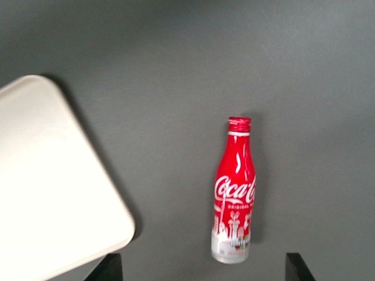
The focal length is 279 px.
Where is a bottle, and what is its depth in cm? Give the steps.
Location: (234, 195)
Endpoints: (230, 264), (239, 116)
Apparent size = sqrt((239 - 230)**2 + (264 - 116)**2) = 148 px
Actual size ~ 18.3 cm
Depth = focal length * actual size / apparent size = 279 * 18.3 / 148 = 34.5 cm
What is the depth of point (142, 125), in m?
0.37
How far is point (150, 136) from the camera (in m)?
0.37
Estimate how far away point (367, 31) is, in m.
0.33
